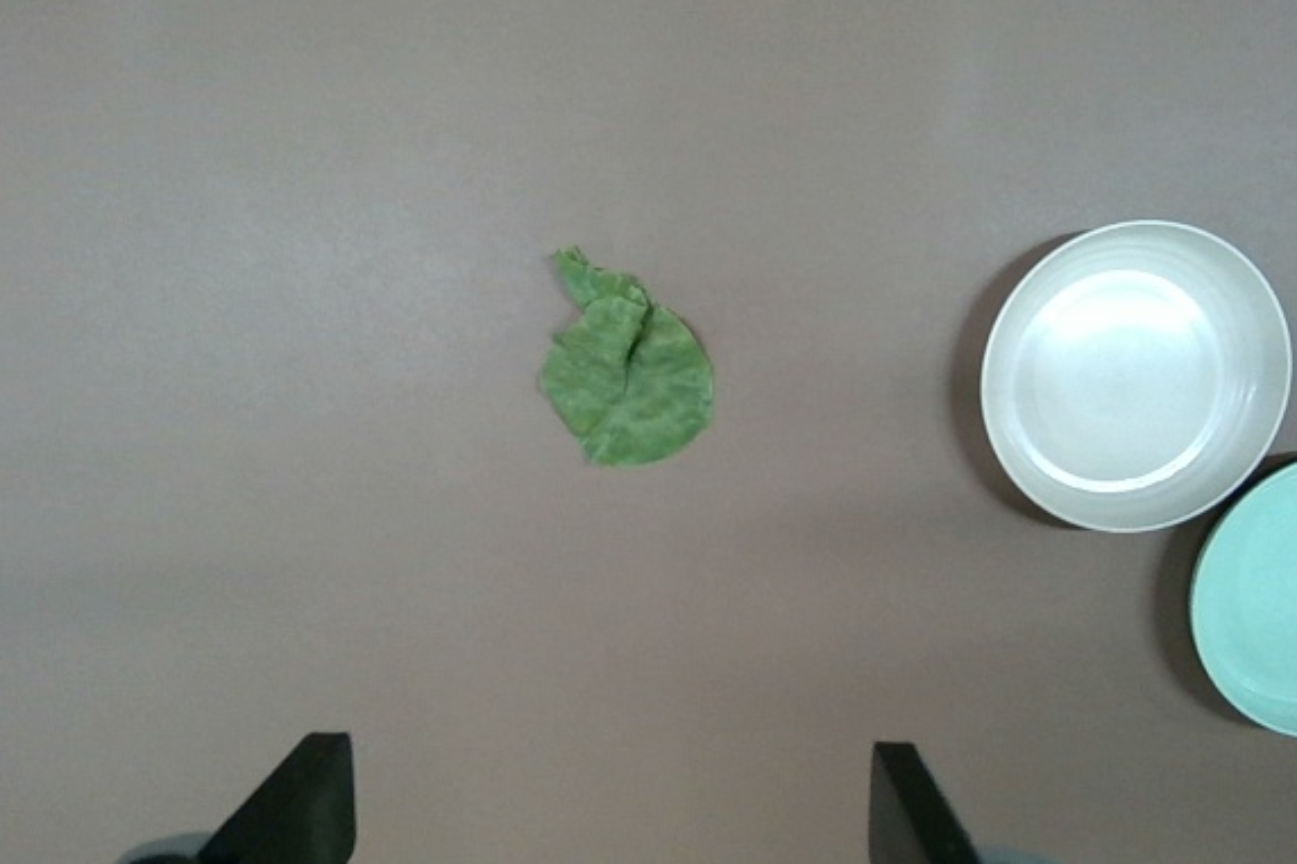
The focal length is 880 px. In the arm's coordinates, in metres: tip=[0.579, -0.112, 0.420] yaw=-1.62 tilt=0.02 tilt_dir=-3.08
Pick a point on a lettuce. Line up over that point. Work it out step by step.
Lettuce: at (629, 373)
Where the gripper would land: (652, 474)
Offset right in the picture: about -0.014 m
Offset up in the picture: about 0.067 m
Picture right, in the arm's axes = (cos(yaw), sin(yaw)) = (cos(-1.62), sin(-1.62)) = (-0.049, -0.999)
Picture up, in the arm's axes = (-sin(yaw), cos(yaw)) = (0.999, -0.049)
Move = offset right * picture right + offset up * picture up = -0.014 * (-0.049, -0.999) + 0.067 * (0.999, -0.049) = (0.068, 0.011) m
Goal = tip + move = (0.579, -0.112) + (0.068, 0.011) = (0.647, -0.101) m
Distance to move = sqrt(0.068^2 + 0.011^2) = 0.069 m
Lined up already (within 0.02 m)? 0.069 >= 0.02, so no
